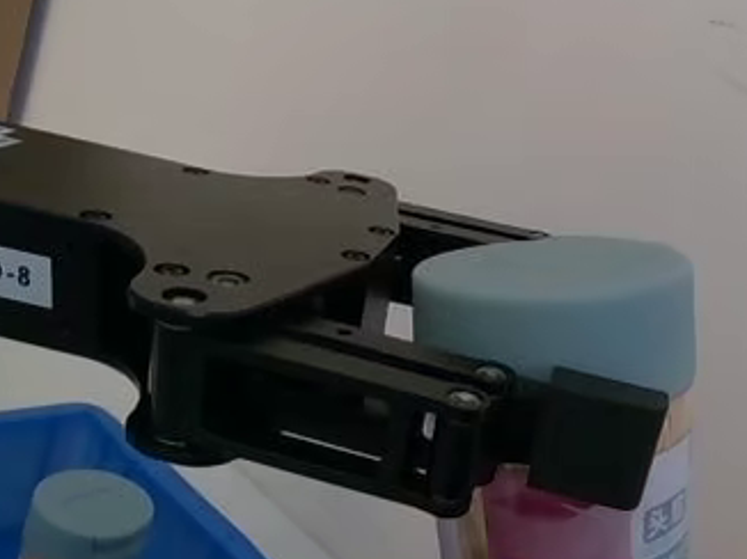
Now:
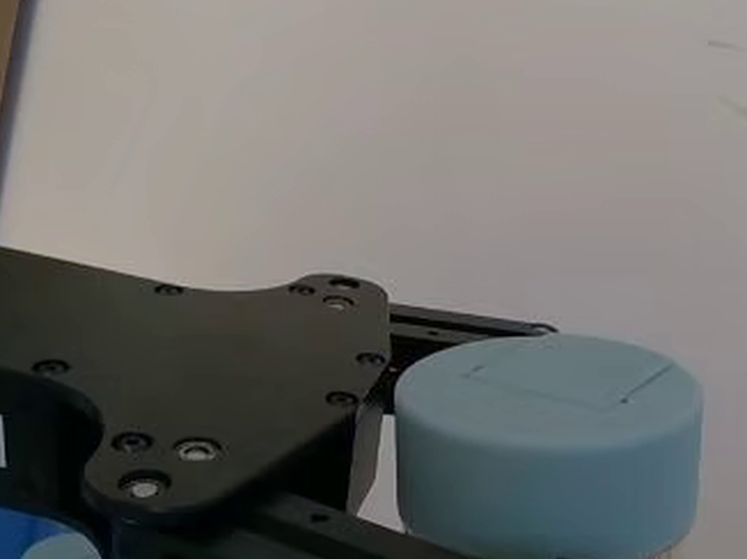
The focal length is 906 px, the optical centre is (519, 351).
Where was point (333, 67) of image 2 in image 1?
[349, 36]
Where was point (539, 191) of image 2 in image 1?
[545, 160]
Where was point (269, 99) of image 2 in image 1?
[286, 66]
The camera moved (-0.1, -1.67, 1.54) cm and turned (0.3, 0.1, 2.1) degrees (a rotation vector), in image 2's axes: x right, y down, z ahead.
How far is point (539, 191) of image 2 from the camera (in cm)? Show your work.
In image 1: (545, 160)
Lens distortion: small
With the camera's turn undone = (545, 160) rotated by (-0.3, -0.1, -2.1) degrees = (536, 164)
Disparity in y = 164 − 191 = -27 px
Pixels from centre = 164 − 351 = -187 px
Depth = (focal length × move down − pixels from centre × move ahead) / disparity = (906 × (-1.67) − (-187) × 1.54) / (-27) = (-1513.02 − (-287.98)) / (-27) = -1225.04 / (-27) = 45.4 cm
